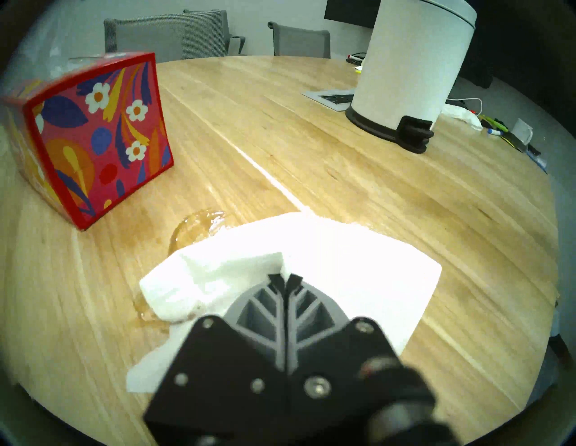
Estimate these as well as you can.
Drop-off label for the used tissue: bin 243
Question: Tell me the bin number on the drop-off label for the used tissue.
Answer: Bin 243

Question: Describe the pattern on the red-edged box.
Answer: It has white flowers and colourful leaf-like shapes on a bright pink-red background.

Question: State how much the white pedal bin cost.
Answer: I can't tell the bin's price from a photo.

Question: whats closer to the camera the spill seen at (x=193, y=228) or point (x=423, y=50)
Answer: The spill seen at (x=193, y=228), I think.

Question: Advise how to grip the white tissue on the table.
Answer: Pinch a raised fold gently and lift slowly so the thin tissue doesn't tear.

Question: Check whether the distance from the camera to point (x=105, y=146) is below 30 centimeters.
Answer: Yes

